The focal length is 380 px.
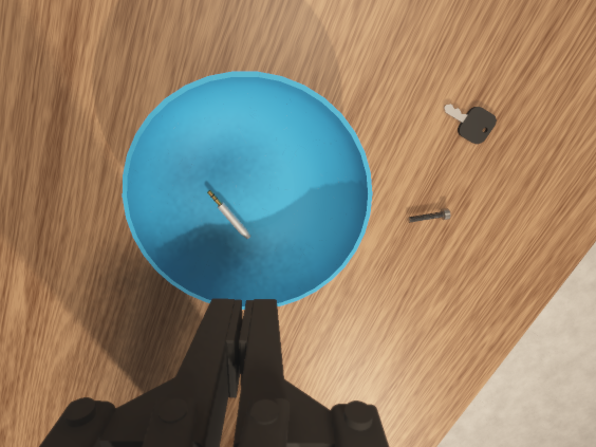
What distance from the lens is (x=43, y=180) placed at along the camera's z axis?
0.278 metres

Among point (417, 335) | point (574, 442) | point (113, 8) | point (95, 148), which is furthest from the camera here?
point (574, 442)

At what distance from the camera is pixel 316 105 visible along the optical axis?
0.244 m

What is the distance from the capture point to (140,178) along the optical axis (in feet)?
0.829

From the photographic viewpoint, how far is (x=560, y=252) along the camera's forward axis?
341 millimetres

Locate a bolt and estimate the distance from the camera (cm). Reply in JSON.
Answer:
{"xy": [442, 215], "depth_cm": 31.0}

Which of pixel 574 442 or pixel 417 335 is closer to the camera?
pixel 417 335

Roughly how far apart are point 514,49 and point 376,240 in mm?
168

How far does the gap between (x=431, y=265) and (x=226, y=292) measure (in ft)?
0.590

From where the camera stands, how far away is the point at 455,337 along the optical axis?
367 millimetres

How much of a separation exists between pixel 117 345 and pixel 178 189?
0.168 metres

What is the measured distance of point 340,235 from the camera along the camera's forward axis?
11.28 inches

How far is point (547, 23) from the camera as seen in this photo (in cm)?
27.1

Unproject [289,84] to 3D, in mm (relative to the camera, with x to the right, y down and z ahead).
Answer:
(-6, -83, 227)

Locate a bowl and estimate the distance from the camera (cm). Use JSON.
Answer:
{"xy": [259, 177], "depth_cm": 28.8}

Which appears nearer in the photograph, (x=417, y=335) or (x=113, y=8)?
(x=113, y=8)

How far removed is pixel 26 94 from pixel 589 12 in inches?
15.43

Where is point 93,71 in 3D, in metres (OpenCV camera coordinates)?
(-0.140, -0.104, 0.255)

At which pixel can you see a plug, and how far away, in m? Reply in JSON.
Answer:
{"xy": [230, 216], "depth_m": 0.290}

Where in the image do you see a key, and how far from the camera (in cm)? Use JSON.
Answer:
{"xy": [472, 123], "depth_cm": 28.8}

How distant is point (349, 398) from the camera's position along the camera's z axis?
38.5 cm
